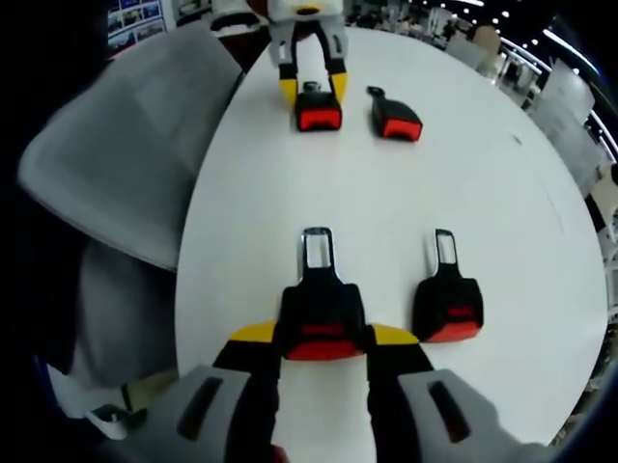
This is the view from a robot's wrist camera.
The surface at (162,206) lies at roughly 16 centimeters from the camera.
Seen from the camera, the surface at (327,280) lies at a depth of 13 centimeters.
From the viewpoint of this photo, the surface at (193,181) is 20 centimeters away.
